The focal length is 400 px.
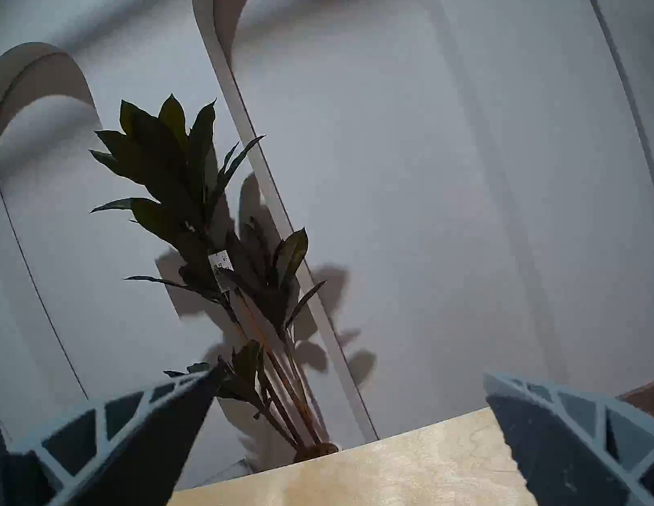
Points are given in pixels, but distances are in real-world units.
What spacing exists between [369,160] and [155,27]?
922mm

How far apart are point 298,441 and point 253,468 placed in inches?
13.53

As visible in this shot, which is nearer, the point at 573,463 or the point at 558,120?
the point at 573,463

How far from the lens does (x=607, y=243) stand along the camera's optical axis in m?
1.244

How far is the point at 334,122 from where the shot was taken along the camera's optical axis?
1.520m

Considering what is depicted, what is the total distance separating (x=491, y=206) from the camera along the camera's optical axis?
1.468m

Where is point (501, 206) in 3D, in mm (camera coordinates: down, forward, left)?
(-181, 1439, -657)

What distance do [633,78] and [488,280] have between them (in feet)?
3.241

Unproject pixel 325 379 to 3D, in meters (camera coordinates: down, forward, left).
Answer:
(0.477, 1.470, 0.011)

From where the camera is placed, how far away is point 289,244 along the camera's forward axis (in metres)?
1.336

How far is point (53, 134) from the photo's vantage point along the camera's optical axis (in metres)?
1.698

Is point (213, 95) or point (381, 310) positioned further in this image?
point (381, 310)

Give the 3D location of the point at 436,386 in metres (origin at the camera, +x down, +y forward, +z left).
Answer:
(0.566, 1.607, -0.458)

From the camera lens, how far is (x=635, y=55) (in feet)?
4.292

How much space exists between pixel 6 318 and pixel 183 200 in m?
1.211

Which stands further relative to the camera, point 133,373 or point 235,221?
point 133,373

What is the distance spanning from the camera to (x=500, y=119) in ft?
4.100

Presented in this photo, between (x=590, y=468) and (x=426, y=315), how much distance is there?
5.127ft

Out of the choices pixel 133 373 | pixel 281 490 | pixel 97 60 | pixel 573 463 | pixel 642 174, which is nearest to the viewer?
pixel 573 463

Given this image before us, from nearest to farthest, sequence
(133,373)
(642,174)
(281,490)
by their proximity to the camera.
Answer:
1. (281,490)
2. (642,174)
3. (133,373)

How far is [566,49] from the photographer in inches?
46.55

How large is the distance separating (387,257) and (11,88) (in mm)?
1934

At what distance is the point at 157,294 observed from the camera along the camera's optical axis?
1.728 meters
